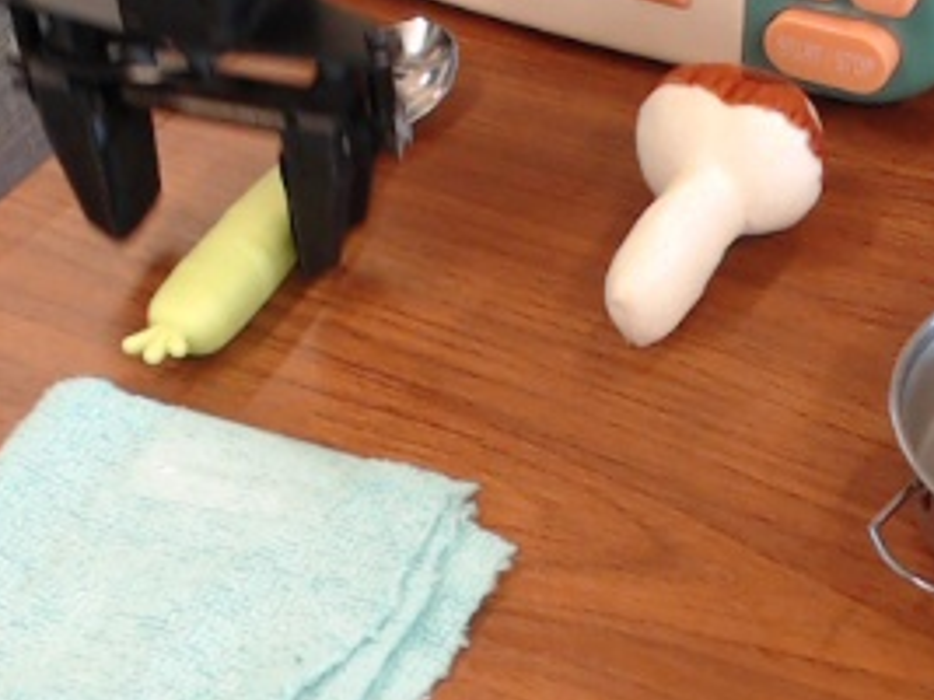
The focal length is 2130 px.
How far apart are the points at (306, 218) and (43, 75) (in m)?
0.072
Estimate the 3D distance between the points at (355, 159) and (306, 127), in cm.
1.8
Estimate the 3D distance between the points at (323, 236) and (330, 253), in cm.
0.6
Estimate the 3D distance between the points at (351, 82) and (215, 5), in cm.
3.7
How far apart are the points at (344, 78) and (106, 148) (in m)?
0.070
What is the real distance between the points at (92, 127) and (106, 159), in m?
0.012
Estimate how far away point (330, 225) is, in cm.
53.3
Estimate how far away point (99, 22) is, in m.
0.511
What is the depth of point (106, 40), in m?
0.537
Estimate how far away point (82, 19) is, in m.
0.513
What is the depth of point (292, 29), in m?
0.510
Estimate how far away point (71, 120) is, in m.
0.529
